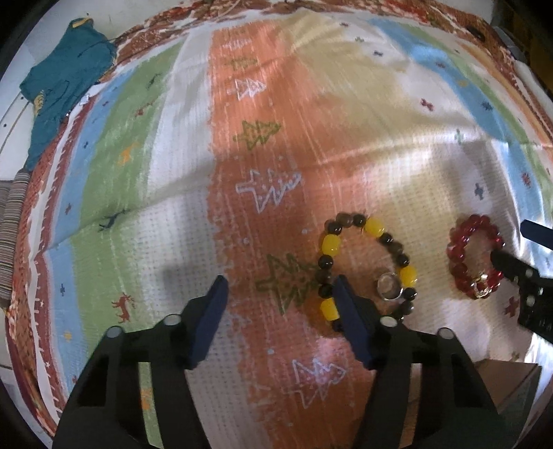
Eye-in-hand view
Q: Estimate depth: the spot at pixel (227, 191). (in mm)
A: Approx. 138 millimetres.
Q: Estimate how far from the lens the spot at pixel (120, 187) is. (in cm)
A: Approx. 16.6 centimetres.
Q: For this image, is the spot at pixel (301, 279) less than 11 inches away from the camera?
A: Yes.
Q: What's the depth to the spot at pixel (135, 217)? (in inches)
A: Approx. 5.5 inches.
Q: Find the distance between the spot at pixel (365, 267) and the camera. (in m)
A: Approx. 0.131 metres.
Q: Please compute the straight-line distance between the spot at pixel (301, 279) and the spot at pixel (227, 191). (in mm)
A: Approx. 75 millimetres.
